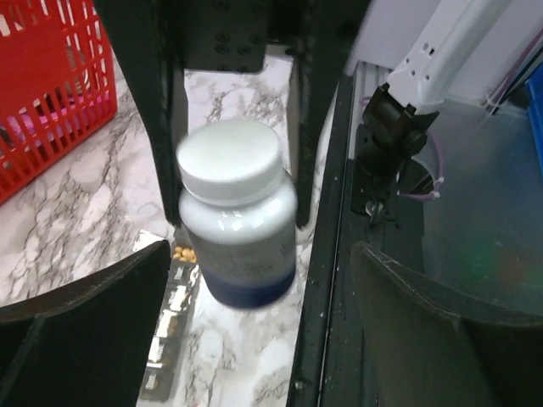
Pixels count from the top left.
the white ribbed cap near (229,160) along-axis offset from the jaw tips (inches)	0.2
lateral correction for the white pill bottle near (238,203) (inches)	left by 0.2
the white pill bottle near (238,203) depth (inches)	4.5
